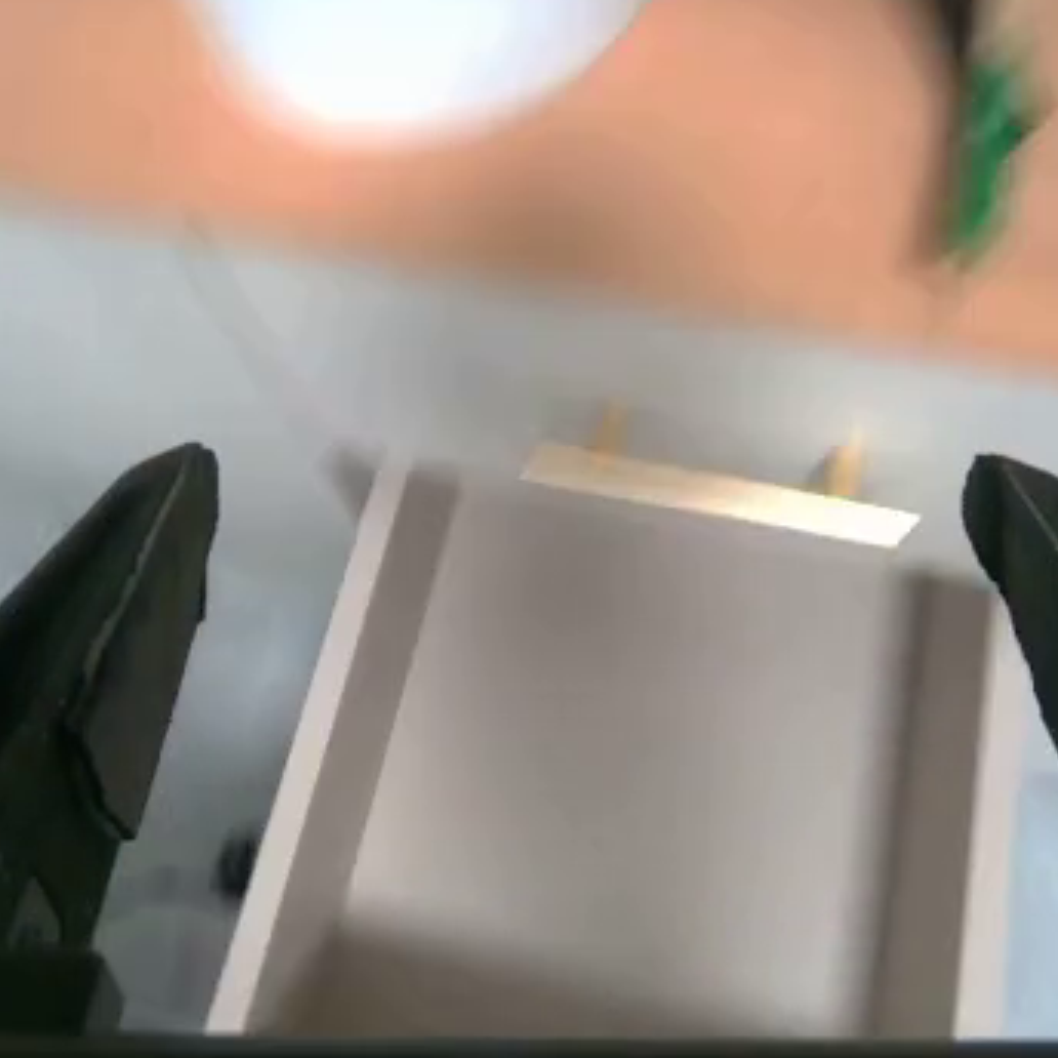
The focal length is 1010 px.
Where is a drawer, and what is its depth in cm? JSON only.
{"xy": [641, 816], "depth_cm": 62.8}
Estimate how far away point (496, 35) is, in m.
0.29
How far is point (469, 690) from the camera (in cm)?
65.9
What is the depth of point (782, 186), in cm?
27.9
